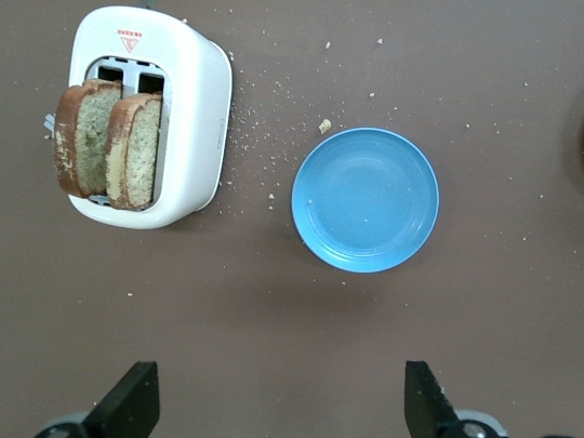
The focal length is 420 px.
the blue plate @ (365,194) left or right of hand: right
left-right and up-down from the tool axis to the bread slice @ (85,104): left: 184 mm, up: 138 mm
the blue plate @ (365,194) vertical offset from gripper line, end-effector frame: up: 50 mm
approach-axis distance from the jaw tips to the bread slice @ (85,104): 208 mm
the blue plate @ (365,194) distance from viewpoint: 581 mm
